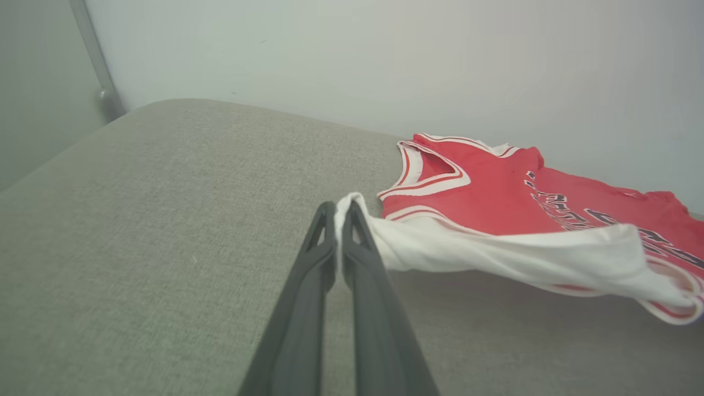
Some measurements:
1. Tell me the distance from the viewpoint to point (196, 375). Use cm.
Approximately 14.0cm.
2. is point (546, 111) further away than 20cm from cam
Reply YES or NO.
YES
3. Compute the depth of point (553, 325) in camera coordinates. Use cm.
Roughly 19.5cm.
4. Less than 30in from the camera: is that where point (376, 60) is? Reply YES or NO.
YES
